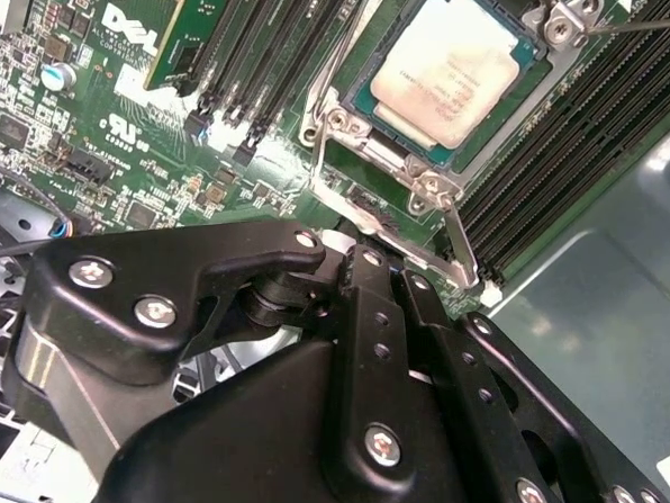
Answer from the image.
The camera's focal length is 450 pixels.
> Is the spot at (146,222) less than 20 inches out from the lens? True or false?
true
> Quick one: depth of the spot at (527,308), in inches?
7.9 inches
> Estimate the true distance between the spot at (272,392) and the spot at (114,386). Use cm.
2.3 centimeters
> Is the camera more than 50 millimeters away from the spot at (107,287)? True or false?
true
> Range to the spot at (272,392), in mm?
70 millimeters
